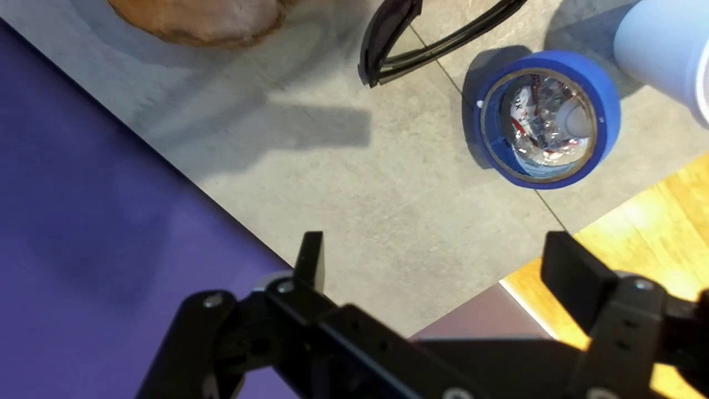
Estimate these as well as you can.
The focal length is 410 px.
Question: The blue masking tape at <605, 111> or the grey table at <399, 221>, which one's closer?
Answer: The nearer one is the blue masking tape.

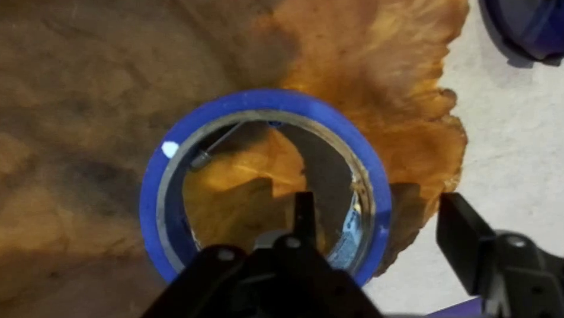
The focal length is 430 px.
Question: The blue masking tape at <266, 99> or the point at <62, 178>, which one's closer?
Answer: The nearer one is the blue masking tape at <266, 99>.

